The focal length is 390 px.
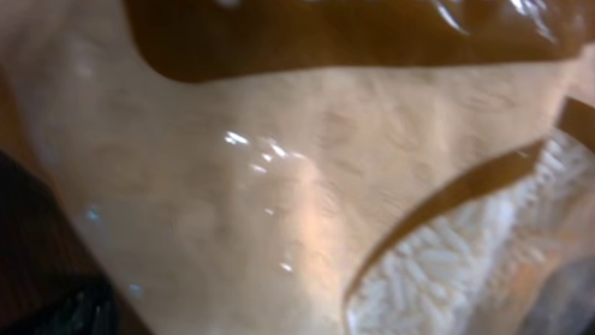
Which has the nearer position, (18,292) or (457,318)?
(457,318)

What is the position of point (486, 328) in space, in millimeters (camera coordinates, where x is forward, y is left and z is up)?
(82, -40, -34)

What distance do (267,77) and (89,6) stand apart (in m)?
0.020

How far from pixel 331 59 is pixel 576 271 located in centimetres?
6.1

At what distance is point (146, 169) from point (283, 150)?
0.016 meters

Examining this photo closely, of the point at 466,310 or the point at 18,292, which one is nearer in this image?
the point at 466,310

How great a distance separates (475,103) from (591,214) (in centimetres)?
3.6

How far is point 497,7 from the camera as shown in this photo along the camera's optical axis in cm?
4.4

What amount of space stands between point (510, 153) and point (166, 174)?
44mm

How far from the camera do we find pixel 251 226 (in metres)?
0.049

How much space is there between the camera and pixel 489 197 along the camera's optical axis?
0.053 metres

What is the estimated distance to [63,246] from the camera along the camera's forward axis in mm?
96

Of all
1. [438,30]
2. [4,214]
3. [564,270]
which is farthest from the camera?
[4,214]

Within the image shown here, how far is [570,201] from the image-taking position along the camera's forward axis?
0.217 ft

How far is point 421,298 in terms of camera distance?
6.0 centimetres

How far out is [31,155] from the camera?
0.046m

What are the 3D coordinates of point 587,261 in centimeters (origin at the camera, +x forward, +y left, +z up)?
(6.7, -5.2, -1.7)

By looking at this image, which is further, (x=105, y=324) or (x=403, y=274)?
(x=105, y=324)

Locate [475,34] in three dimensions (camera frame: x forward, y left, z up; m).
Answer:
(0.045, -0.021, 0.016)

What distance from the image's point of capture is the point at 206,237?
0.047 metres

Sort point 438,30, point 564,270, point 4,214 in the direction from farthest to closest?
point 4,214 → point 564,270 → point 438,30

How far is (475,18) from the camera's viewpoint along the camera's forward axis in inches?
1.75
